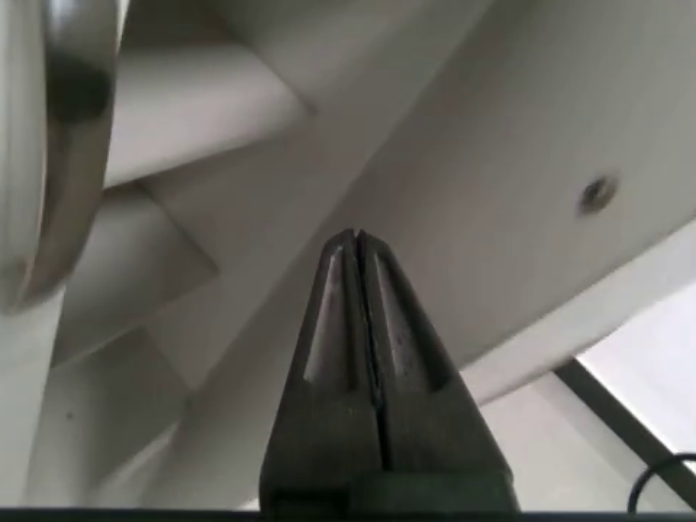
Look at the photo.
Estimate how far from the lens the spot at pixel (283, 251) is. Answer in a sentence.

The spot at pixel (283, 251) is at a depth of 16.6 inches.

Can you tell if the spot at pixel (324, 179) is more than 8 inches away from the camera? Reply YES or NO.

YES

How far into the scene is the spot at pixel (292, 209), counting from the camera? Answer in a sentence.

The spot at pixel (292, 209) is at a depth of 15.6 inches.

